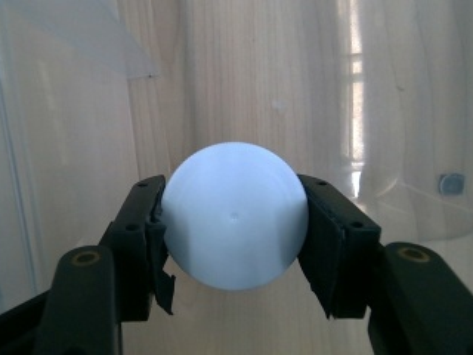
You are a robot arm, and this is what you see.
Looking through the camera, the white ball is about 9 cm away.
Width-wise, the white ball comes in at 4 cm.
